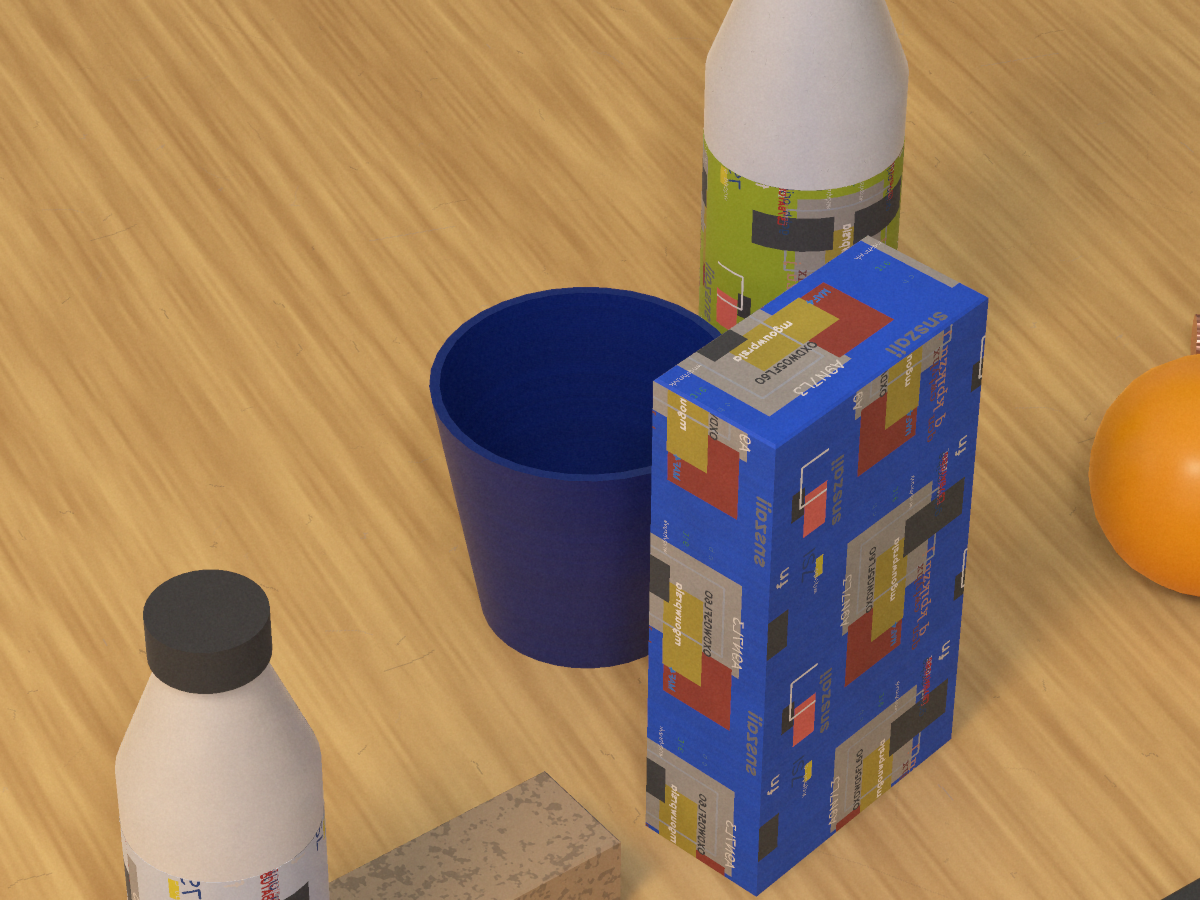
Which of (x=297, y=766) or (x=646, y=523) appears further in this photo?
(x=646, y=523)

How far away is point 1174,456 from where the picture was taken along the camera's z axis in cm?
113.1

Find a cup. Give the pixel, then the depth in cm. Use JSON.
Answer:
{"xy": [568, 418], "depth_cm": 117.2}

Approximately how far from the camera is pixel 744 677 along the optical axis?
3.372 ft

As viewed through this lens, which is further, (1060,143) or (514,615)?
(1060,143)

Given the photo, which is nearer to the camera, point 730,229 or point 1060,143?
point 730,229

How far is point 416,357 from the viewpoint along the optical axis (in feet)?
4.141

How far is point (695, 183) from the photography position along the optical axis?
52.72 inches

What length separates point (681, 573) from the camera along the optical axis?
40.36 inches

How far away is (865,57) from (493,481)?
0.164m

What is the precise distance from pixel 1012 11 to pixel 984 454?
0.259 meters

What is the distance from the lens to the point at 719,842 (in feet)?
3.519

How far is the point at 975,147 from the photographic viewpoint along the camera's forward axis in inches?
53.42

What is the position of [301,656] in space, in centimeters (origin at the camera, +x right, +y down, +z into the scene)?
(-8.8, 6.1, 115.0)

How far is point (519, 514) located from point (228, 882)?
192mm

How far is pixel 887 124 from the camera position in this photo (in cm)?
113.5

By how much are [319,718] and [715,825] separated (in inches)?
5.13

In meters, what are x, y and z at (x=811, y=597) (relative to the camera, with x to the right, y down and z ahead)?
(0.056, 0.039, 1.021)
